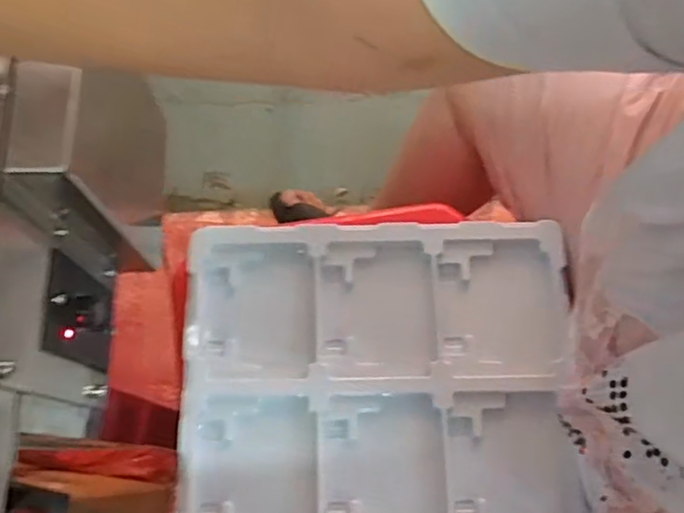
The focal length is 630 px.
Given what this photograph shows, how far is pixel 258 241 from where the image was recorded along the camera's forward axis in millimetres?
545

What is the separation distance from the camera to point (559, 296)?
21.22 inches

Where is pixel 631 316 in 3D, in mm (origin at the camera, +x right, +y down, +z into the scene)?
(125, 26, 278)

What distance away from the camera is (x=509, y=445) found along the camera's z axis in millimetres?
500

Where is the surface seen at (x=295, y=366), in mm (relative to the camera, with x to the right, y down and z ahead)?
(-38, 91, 514)

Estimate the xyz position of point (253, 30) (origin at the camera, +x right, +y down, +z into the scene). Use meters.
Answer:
(-0.032, -0.082, 0.233)

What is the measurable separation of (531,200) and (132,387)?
0.668 metres

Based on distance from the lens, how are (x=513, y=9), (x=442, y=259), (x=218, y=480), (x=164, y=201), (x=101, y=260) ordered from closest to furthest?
(x=513, y=9), (x=101, y=260), (x=218, y=480), (x=442, y=259), (x=164, y=201)

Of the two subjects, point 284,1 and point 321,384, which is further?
point 321,384

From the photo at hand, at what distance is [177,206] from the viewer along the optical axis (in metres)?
1.101

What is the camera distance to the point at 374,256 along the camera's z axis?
54.5 cm

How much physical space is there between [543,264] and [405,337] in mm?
135

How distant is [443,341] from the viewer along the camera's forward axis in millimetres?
527

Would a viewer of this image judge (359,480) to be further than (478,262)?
No

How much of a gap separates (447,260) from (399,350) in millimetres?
89

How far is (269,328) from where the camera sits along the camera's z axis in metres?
0.530

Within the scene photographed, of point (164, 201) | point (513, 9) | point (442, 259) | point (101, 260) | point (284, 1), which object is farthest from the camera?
point (164, 201)

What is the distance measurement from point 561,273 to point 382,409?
0.629 ft

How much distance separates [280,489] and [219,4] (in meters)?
0.381

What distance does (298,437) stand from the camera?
1.649 feet

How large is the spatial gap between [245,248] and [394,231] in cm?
12.9

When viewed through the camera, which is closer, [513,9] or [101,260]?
[513,9]

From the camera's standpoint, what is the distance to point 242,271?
1.777 ft
